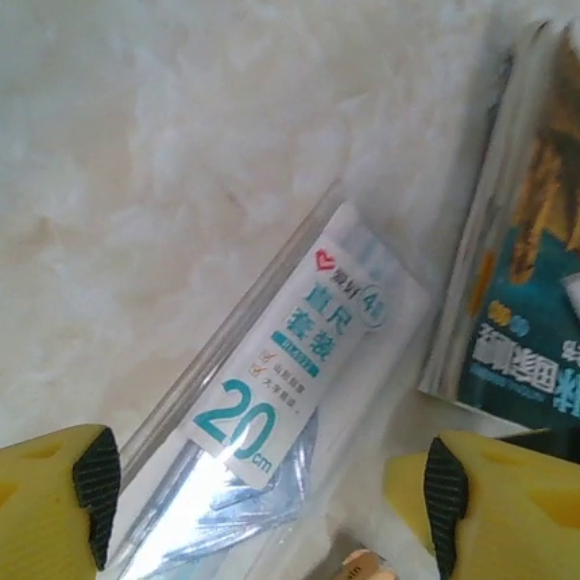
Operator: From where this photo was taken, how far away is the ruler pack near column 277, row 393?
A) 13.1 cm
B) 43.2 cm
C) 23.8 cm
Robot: C) 23.8 cm
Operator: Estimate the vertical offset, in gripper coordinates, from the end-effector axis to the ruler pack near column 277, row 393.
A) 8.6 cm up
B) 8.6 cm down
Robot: B) 8.6 cm down
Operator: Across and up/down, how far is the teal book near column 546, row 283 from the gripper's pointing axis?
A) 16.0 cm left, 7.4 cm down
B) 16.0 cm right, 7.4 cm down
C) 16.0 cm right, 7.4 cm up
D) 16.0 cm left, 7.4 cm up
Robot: B) 16.0 cm right, 7.4 cm down
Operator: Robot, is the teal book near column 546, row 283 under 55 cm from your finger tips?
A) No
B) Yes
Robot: B) Yes
